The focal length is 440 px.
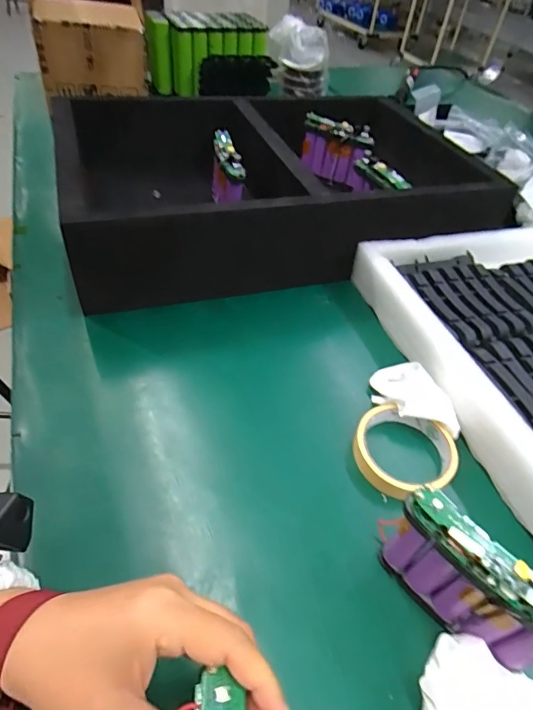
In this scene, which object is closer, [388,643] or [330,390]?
[388,643]

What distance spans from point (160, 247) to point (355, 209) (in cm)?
22.9

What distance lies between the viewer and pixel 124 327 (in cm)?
48.7

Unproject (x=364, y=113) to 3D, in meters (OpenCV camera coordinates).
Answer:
(0.162, -0.399, 0.732)

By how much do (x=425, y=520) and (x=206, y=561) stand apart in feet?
0.532

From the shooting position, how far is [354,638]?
0.309 metres

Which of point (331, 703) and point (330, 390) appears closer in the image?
point (331, 703)

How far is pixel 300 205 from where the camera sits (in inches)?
19.19

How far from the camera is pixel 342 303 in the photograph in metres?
0.564

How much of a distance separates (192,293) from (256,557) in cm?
30.6

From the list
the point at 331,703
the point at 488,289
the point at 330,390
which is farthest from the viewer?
the point at 488,289

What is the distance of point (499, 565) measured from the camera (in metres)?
0.252

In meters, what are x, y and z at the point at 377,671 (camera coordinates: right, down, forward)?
(0.074, 0.212, 0.297)

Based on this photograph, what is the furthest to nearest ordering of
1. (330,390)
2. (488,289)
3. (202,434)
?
(488,289)
(330,390)
(202,434)

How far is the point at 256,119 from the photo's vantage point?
66.2cm

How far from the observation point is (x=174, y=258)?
18.87 inches

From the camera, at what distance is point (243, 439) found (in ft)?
1.334

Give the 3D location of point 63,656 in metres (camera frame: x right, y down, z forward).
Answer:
(-0.091, 0.135, 0.198)

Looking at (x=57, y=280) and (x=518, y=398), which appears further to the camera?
(x=57, y=280)

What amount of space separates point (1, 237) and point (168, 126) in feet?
3.749

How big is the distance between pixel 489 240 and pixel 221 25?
773 mm

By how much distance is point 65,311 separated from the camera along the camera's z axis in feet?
1.644

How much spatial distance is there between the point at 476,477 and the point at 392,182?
382 millimetres
